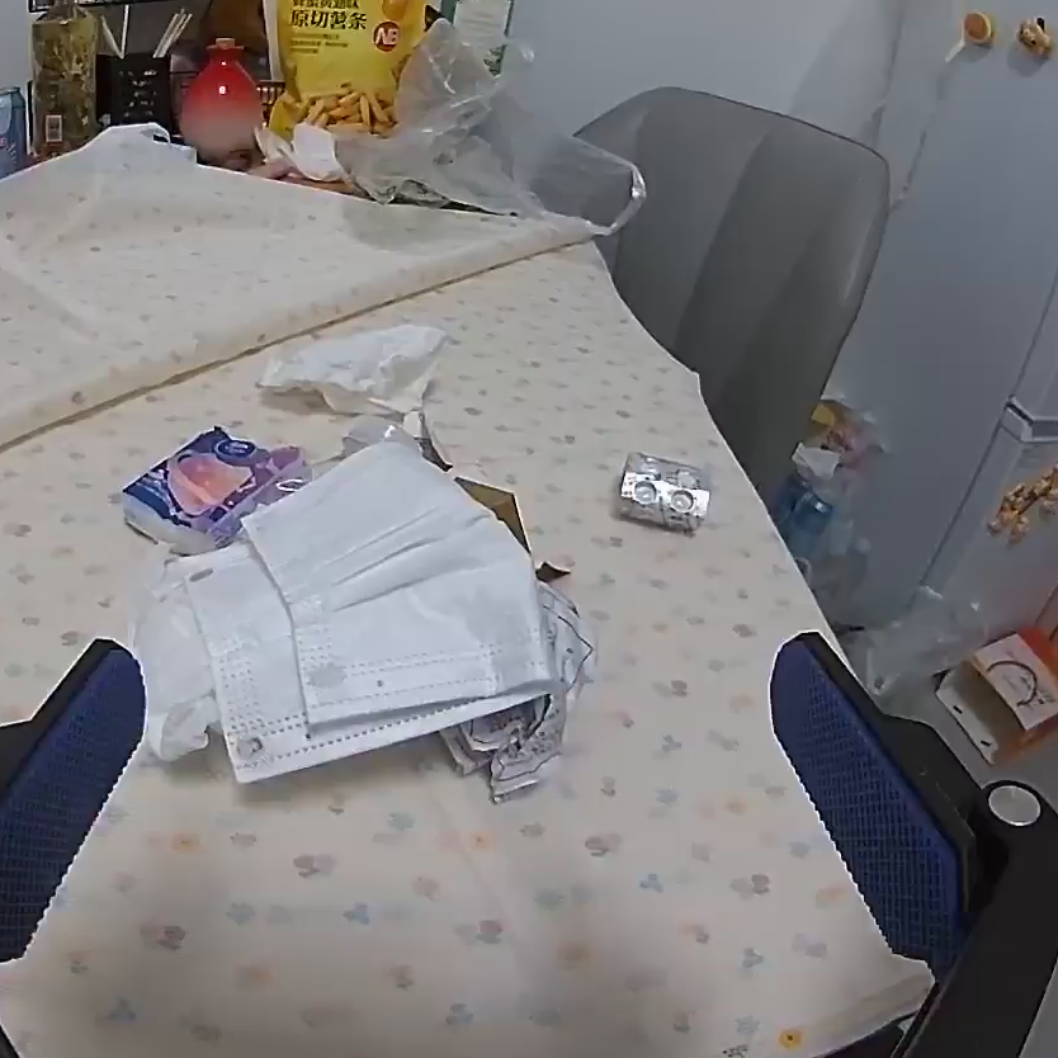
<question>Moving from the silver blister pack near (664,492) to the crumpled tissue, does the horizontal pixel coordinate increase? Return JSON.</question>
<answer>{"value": "no"}</answer>
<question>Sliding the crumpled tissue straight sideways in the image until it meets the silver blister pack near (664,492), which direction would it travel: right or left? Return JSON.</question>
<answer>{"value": "right"}</answer>
